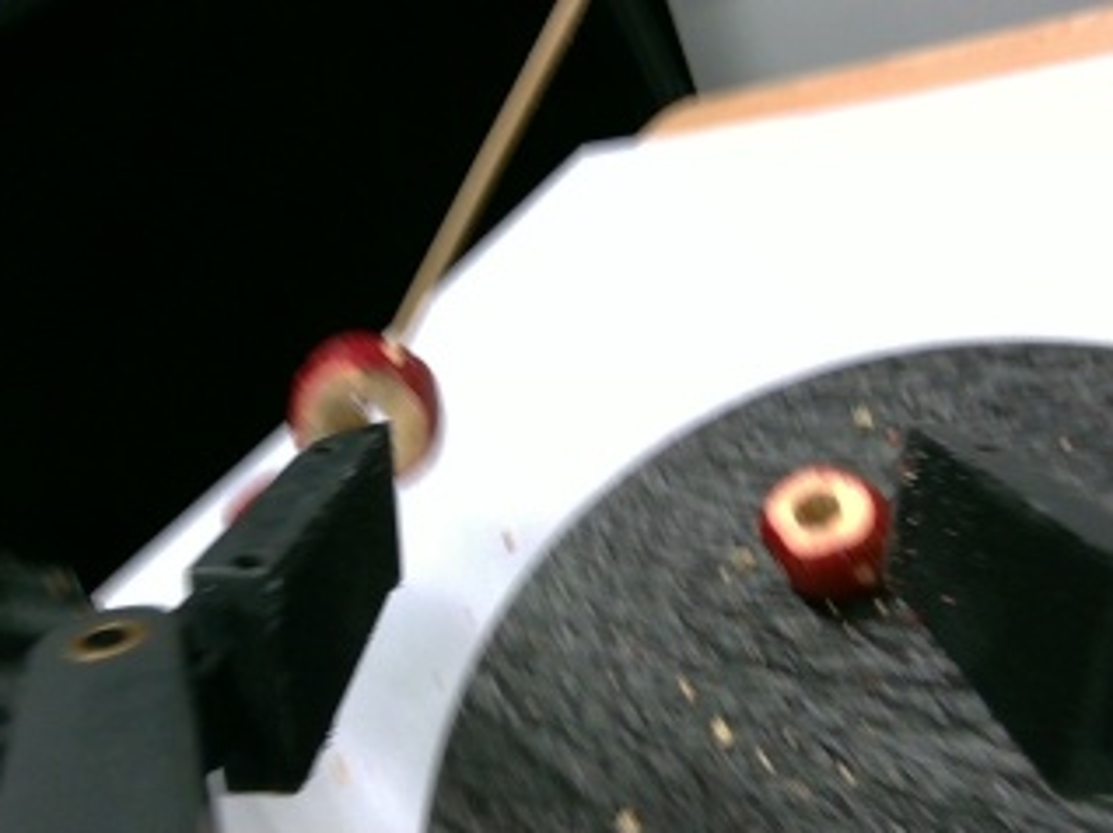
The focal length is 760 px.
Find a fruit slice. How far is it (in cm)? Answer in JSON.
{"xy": [827, 516], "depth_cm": 17.9}
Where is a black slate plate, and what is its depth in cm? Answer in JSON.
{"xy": [687, 708], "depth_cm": 18.0}
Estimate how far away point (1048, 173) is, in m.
0.271
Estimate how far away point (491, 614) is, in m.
0.257
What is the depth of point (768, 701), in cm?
17.2
